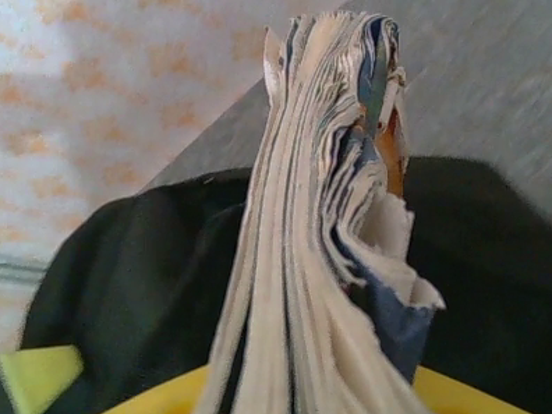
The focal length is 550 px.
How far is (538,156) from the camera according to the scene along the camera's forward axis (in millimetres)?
368

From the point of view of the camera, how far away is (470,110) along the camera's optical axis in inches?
16.46

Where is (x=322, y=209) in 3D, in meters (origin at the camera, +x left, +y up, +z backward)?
(-0.007, 0.000, -0.081)

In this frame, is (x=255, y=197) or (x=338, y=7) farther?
(x=338, y=7)

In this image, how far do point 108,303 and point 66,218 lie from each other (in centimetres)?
58.3

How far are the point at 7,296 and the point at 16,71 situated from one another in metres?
0.447

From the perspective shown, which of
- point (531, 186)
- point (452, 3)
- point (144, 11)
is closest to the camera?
point (531, 186)

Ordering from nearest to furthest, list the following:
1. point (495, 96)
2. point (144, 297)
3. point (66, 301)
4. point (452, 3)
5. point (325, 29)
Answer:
point (325, 29), point (144, 297), point (66, 301), point (495, 96), point (452, 3)

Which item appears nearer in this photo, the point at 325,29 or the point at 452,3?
the point at 325,29

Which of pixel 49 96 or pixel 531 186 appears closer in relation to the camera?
pixel 531 186

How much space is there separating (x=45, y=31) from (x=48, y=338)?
1.195ft

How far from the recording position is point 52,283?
1.068 ft

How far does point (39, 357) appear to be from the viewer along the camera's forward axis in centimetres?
29.4

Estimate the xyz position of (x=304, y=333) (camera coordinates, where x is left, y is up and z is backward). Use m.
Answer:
(-0.004, -0.016, -0.070)

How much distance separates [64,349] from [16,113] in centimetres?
43.1

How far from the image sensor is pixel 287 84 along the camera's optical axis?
95 millimetres

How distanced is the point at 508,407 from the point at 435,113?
40.1 centimetres

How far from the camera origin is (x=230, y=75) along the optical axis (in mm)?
643

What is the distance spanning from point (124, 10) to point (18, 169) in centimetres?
29.7

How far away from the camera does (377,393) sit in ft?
0.216

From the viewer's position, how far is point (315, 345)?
70 mm

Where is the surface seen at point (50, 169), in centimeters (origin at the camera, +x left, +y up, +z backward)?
(29.5, 5.1, -74.0)

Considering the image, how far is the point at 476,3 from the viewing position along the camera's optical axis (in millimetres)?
438
